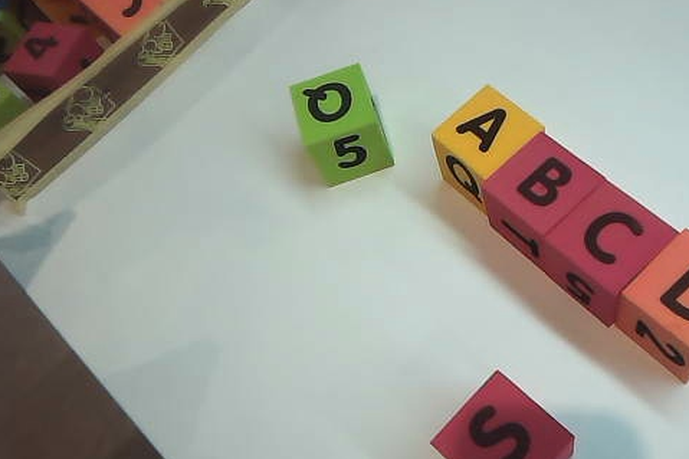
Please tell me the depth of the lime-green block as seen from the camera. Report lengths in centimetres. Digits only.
41.7
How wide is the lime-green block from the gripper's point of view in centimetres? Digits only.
5.1
